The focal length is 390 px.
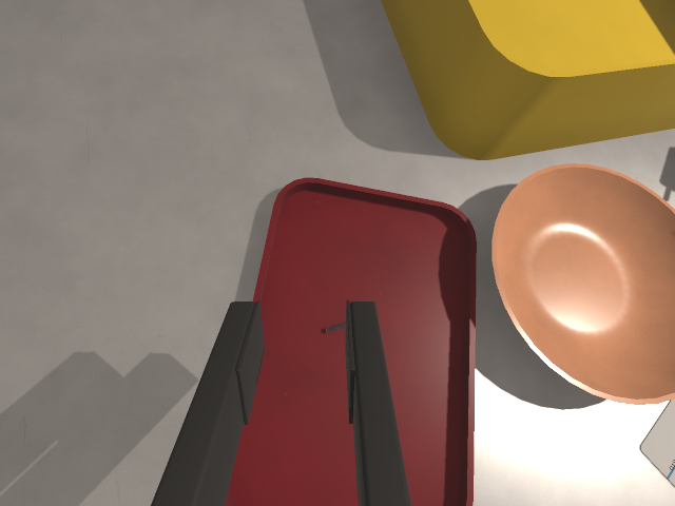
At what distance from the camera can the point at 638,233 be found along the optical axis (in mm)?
281

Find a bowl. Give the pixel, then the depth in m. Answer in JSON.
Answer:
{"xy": [592, 279], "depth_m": 0.275}

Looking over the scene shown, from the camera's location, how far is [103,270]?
234 millimetres

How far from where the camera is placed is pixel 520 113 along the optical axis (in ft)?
0.819

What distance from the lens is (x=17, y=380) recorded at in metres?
0.209

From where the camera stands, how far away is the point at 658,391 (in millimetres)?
228

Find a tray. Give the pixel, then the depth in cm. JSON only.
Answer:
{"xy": [307, 362], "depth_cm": 23.0}

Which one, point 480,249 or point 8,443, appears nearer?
point 8,443

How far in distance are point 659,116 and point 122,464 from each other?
441 mm

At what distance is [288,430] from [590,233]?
25.3 centimetres

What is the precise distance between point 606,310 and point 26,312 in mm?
366

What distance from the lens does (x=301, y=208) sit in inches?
10.35

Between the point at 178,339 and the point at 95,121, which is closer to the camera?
the point at 178,339

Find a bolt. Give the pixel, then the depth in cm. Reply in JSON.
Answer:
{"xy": [335, 327], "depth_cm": 23.6}

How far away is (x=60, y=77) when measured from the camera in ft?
0.898

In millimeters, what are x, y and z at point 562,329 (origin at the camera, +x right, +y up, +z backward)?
(150, -51, -259)

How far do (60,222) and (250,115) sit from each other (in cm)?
14.3

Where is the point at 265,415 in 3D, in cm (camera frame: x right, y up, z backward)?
(-4.0, -9.1, -21.8)

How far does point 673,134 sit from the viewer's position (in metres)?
0.339

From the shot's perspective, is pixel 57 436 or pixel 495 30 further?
pixel 495 30
